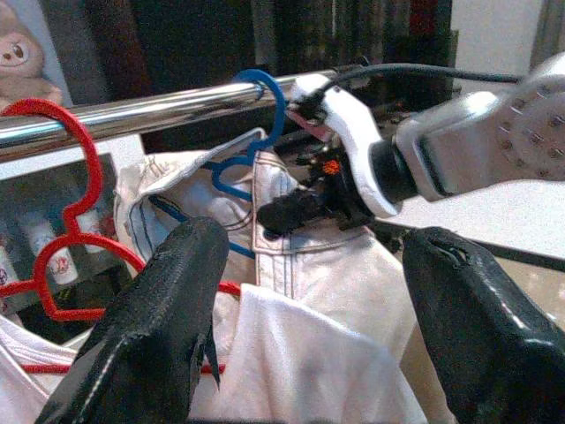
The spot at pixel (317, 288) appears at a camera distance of 265 millimetres.
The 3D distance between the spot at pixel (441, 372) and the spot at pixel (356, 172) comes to 168 millimetres.
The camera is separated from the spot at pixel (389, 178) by 227 millimetres.
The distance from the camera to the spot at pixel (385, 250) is 276 millimetres.
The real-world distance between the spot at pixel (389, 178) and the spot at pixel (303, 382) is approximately 133 millimetres.
